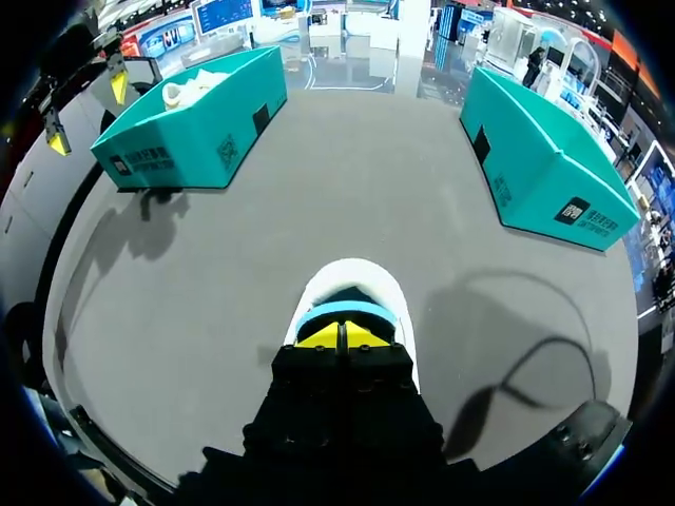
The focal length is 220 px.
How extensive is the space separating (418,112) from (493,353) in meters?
0.449

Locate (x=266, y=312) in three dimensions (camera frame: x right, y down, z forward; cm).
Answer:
(-7.6, 6.9, 20.6)

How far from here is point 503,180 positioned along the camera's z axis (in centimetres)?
24.8

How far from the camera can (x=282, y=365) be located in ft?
0.233

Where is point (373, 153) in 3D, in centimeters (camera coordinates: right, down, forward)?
(4.8, -13.7, 32.0)

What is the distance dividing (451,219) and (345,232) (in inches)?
5.39

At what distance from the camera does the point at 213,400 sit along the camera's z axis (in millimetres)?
156

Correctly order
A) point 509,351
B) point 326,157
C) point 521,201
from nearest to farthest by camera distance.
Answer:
1. point 509,351
2. point 521,201
3. point 326,157

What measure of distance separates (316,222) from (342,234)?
33 mm

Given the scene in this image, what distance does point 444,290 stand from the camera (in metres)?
0.215

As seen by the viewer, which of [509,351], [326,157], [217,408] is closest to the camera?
[217,408]

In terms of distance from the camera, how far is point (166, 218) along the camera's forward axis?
0.876 ft

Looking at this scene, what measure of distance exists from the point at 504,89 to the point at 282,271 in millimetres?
536

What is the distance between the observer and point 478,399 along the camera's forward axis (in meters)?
0.155

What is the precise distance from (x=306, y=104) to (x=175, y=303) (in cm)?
43.5

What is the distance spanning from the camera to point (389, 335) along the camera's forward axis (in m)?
0.106

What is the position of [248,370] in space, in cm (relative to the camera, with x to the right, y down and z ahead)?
(-9.0, 12.3, 17.6)

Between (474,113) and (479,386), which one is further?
(474,113)

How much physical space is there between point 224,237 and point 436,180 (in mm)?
295

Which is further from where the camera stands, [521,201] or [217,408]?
[521,201]

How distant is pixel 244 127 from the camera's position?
0.293 metres

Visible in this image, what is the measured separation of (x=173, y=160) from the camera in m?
0.241

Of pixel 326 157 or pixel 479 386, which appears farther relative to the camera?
pixel 326 157
